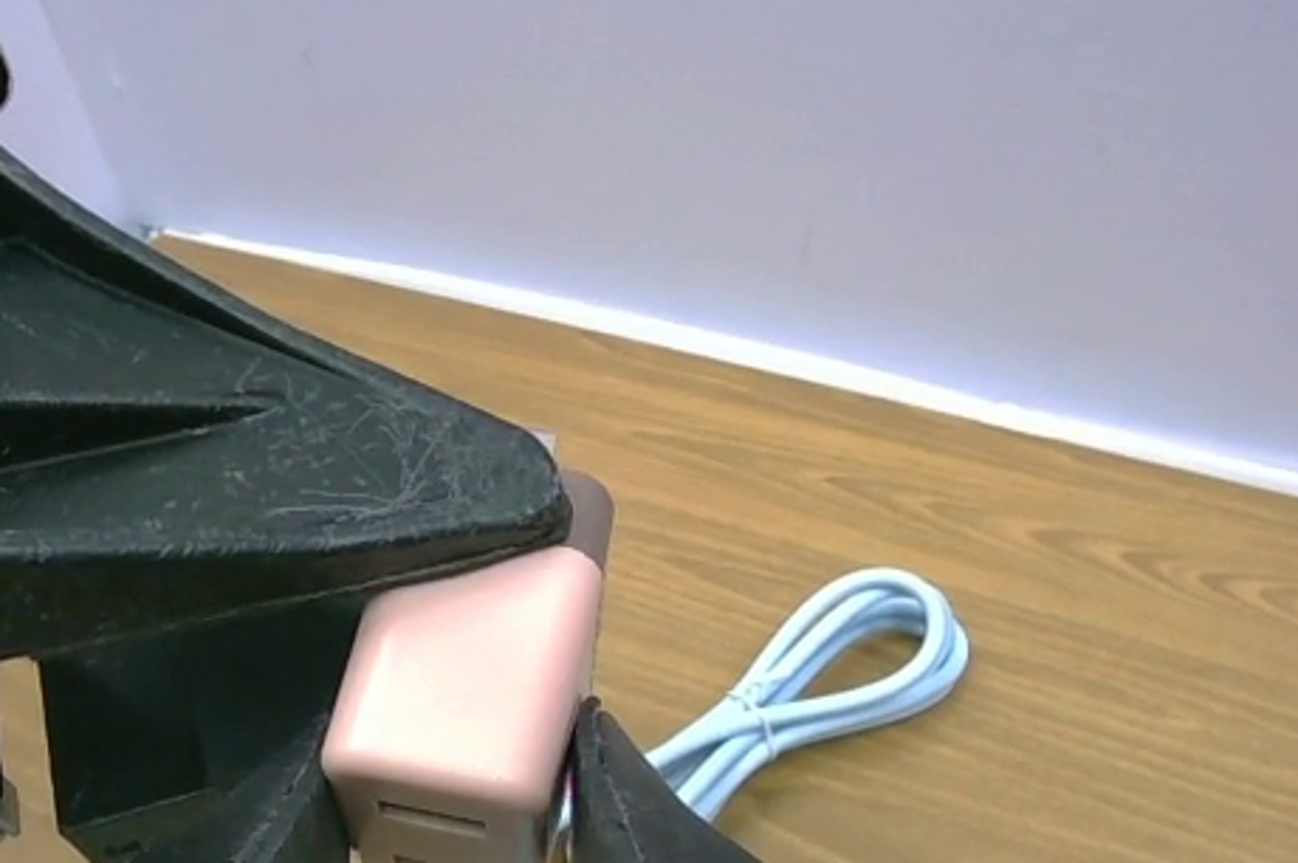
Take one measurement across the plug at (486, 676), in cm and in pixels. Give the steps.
Physical span: about 2.7 cm
Edges: (355, 643), (582, 701)
Span in pixels = sqrt((582 - 355)^2 + (701 - 643)^2) = 234 px
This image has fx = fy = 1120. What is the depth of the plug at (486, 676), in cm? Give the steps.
Distance = focal length * physical span / span in pixels = 1120 * 2.7 / 234 = 12.9 cm
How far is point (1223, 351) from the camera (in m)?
0.469
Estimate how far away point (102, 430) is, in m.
0.125
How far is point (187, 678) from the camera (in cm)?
16.7
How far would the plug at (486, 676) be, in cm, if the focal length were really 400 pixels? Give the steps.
Distance = focal length * physical span / span in pixels = 400 * 2.7 / 234 = 4.6 cm
